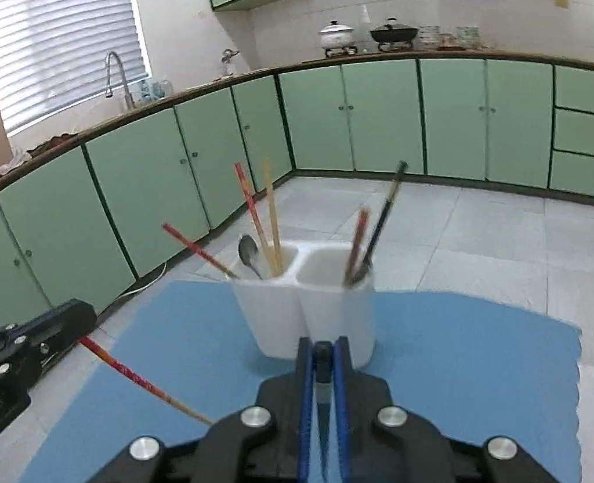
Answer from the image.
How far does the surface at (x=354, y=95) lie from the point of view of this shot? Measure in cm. 195.8
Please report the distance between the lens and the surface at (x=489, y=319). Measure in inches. 15.4
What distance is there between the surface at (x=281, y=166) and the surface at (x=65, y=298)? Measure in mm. 1573
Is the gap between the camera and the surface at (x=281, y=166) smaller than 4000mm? Yes
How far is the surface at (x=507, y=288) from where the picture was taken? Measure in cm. 111.1
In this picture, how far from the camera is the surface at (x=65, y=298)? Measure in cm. 125.0
